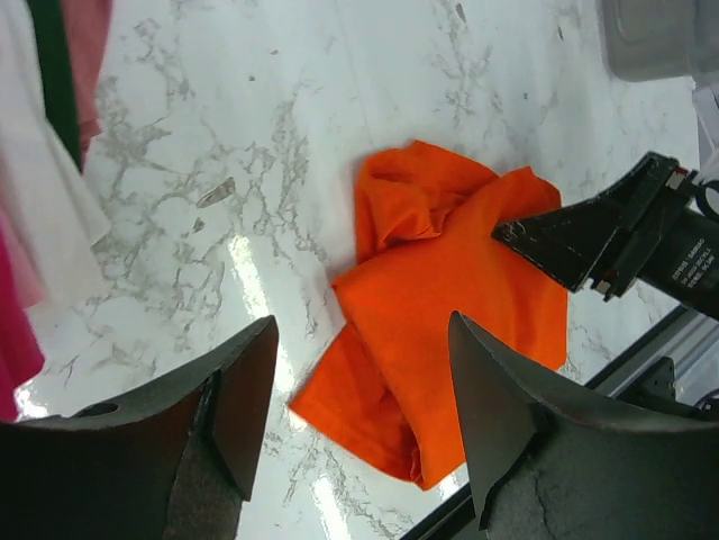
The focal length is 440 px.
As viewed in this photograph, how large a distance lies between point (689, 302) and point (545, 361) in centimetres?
11.6

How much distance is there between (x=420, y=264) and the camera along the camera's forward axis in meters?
0.30

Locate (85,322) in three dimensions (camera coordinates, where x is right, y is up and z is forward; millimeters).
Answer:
(-144, -26, 224)

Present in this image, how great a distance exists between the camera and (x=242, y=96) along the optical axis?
0.841 feet

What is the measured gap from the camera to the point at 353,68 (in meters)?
0.29

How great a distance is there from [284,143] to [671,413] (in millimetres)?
499

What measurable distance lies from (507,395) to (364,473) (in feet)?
0.90

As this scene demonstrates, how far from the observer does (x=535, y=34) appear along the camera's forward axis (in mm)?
388

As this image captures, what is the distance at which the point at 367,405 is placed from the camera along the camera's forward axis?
316mm

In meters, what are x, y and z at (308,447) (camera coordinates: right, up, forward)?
(-0.039, -0.120, 0.301)

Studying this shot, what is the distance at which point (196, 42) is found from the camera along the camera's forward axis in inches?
9.47

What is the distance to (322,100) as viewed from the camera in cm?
28.4

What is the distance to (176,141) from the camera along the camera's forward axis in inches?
9.44

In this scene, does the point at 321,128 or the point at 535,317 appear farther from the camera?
the point at 535,317

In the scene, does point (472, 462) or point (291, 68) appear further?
point (291, 68)

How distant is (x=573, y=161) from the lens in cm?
43.4

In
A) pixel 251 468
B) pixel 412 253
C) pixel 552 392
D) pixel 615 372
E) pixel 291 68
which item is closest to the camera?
pixel 552 392

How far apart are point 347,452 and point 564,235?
22.1cm

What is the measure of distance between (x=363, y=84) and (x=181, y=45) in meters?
0.12

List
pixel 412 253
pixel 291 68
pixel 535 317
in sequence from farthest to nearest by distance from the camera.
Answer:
pixel 535 317 > pixel 412 253 > pixel 291 68

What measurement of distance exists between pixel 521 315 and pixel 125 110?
0.30 metres

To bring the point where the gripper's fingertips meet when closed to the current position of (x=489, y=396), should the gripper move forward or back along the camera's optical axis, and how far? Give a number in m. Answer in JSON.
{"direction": "back", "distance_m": 0.047}

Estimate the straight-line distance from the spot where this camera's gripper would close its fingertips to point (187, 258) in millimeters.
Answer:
143

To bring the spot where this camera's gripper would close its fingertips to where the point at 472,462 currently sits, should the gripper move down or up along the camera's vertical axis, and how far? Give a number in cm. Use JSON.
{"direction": "down", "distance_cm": 3.3}

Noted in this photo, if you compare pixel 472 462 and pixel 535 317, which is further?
pixel 535 317

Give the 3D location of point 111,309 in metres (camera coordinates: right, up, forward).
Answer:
(-0.134, -0.020, 0.230)

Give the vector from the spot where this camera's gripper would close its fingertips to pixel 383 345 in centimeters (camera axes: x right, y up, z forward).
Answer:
(1.3, -3.0, 14.2)
